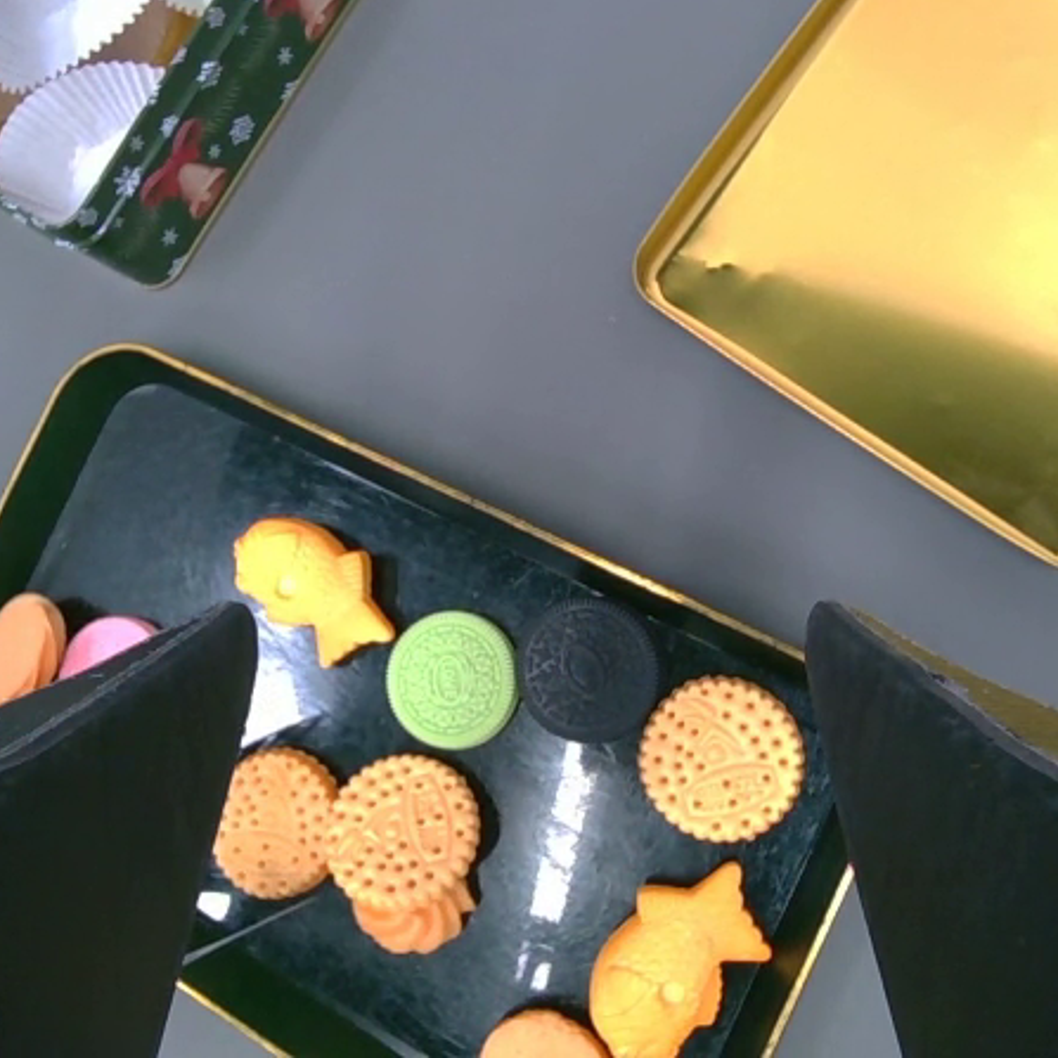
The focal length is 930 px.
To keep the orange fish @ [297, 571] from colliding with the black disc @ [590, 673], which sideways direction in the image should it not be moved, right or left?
Right.
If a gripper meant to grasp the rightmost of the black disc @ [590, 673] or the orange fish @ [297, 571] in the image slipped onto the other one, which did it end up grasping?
The orange fish.
